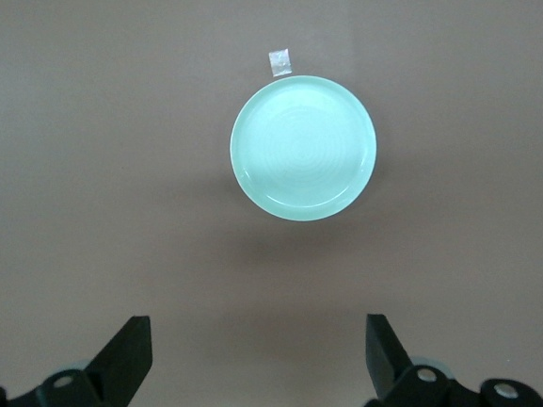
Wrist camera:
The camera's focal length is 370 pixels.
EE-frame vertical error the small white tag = 7.6 in up
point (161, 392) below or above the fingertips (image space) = below
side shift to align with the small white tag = 0.3 in right
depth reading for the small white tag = 17.7 in
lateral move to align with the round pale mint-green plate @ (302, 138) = 1.4 in right
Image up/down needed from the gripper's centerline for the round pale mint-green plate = up
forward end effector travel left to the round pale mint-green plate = 12.3 in
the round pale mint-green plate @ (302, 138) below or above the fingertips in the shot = above
